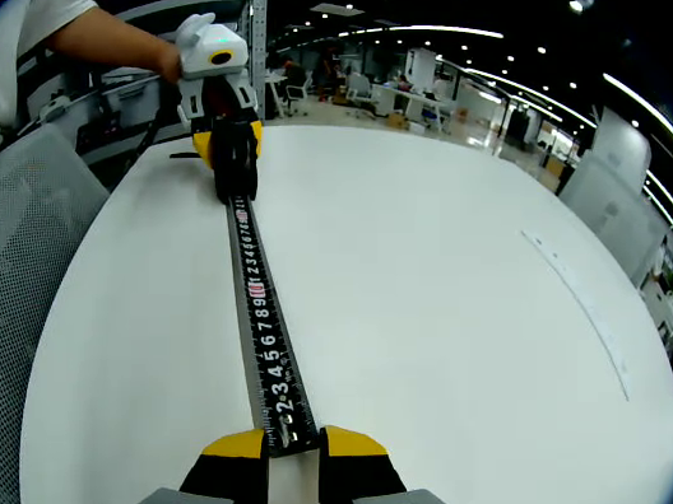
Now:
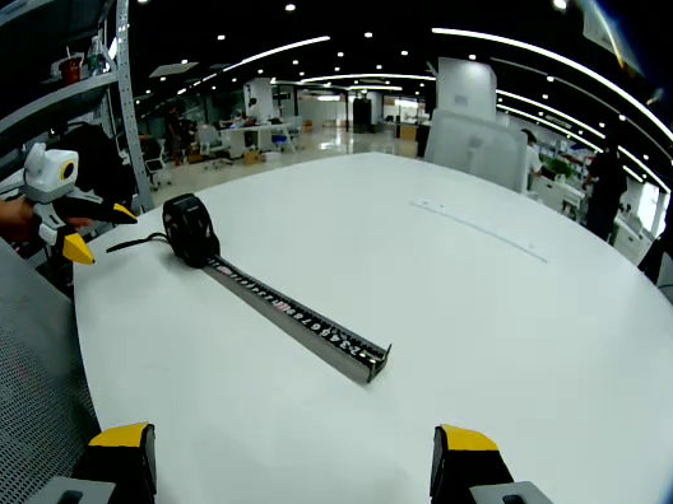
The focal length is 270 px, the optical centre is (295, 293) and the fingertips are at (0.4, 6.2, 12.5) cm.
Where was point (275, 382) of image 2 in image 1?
[180, 378]
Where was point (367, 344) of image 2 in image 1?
[304, 408]
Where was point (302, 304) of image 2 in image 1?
[278, 300]
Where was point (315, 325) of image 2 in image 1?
[269, 337]
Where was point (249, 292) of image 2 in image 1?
[241, 253]
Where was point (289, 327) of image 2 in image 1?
[244, 321]
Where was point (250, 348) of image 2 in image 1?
[189, 322]
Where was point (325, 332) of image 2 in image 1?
[272, 355]
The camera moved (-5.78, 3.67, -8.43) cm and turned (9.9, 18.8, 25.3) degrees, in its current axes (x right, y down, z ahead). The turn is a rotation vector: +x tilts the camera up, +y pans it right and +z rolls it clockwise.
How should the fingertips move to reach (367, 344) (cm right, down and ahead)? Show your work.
Same point in image 1: (304, 408)
Lens distortion: small
With the camera's turn undone = (304, 408) rotated by (-9.9, -18.8, -25.3) degrees = (279, 472)
Parallax in y = 472 - 344 = 128 px
Pixels from centre = 472 - 293 = 179 px
Depth = (focal length · move down - pixels from centre · move ahead) / parallax = (270 · 3.67 - 179 · (-8.43)) / 128 = (990.9 - (-1508.97)) / 128 = 2499.87 / 128 = 19.5 cm
Right of the camera ≈ 5.4 cm
Down from the camera ≈ 3.9 cm
Offset = (right, down, depth) - fingertips = (5.4, 3.9, 19.5) - (0.4, 6.2, 12.5) = (5.0, -2.3, 7.0) cm
Between the fingers? no
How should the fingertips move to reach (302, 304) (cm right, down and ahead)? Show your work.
Same point in image 1: (278, 300)
Lens distortion: small
With the camera's turn undone = (278, 300) rotated by (-9.9, -18.8, -25.3) degrees = (201, 377)
Parallax in x = 201 - 302 = -101 px
Pixels from centre = 201 - 295 = -94 px
Depth = (focal length · move right - pixels from centre · move ahead) / parallax = (270 · (-5.78) - (-94) · (-8.43)) / (-101) = (-1560.6 - 792.42) / (-101) = -2353.02 / (-101) = 23.3 cm
Right of the camera = (x - centre x) · depth / focal length = (302 - 295) · 23.3 / 270 = 0.6 cm
Down from the camera = (y - centre y) · depth / focal length = (304 - 293) · 23.3 / 270 = 0.9 cm
Offset = (right, down, depth) - fingertips = (0.6, 0.9, 23.3) - (0.4, 6.2, 12.5) = (0.2, -5.3, 10.8) cm
Between the fingers? no
